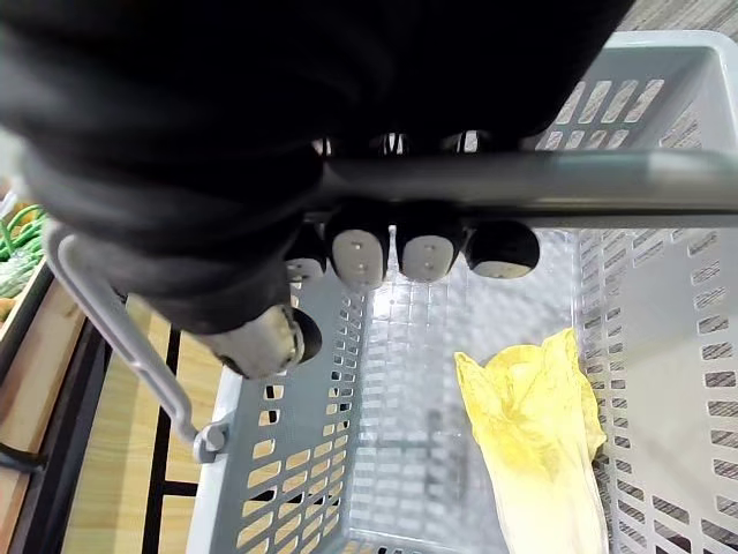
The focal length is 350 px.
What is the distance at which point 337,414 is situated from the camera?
0.29 meters

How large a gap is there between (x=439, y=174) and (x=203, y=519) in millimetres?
185

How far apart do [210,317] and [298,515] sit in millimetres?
218

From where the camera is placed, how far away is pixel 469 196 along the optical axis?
84mm

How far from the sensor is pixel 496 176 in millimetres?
81

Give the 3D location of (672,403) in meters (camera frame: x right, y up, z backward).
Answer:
(0.174, -0.062, -0.192)

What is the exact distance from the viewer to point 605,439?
0.830ft

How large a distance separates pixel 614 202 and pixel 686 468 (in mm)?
187

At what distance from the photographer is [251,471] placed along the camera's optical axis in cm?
19.0

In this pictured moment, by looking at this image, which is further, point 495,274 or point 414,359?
point 414,359

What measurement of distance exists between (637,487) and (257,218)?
286mm

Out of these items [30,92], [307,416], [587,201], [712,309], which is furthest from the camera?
[307,416]

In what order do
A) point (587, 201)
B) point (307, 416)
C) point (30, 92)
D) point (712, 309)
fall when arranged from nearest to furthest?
point (30, 92) → point (587, 201) → point (712, 309) → point (307, 416)

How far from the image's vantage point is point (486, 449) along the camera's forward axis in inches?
10.62

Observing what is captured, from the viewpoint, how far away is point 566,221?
0.289 ft

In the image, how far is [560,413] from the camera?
0.837 feet

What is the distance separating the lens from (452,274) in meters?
0.34

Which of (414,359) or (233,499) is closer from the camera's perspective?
(233,499)

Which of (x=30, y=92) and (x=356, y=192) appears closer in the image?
(x=30, y=92)

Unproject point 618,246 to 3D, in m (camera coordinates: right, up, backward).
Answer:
(0.187, 0.032, -0.252)

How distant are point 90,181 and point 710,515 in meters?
0.26

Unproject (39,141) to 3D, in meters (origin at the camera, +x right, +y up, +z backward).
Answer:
(-0.043, 0.020, -0.047)

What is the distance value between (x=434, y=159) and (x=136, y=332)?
0.343 feet
